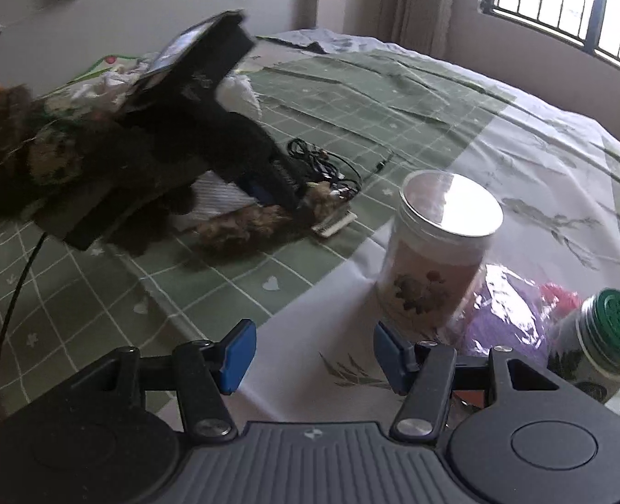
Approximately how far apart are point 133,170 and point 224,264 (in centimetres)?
13.8

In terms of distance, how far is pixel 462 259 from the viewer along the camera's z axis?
0.671ft

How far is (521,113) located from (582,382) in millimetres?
765

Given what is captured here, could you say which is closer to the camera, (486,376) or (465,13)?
(486,376)

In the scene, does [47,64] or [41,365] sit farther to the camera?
[47,64]

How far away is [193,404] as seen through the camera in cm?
6.4

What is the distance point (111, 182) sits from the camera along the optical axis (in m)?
0.160

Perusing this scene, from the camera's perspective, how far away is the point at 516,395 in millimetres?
61

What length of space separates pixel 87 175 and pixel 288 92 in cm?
54.2

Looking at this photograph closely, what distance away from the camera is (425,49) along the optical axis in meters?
1.743

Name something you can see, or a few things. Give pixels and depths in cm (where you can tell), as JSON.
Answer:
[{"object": "green-capped bottle", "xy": [603, 341]}, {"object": "lidded plastic jar", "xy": [437, 253], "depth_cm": 20.6}]

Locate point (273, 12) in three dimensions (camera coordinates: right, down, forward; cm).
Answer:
(-17.7, -112.8, 133.0)

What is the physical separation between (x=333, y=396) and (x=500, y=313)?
0.426 feet

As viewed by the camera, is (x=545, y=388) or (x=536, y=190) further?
(x=536, y=190)

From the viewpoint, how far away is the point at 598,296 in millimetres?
181

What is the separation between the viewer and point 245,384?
0.696 feet

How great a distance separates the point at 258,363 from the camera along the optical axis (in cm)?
22.5

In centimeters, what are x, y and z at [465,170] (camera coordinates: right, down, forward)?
(22.3, -11.6, 44.7)
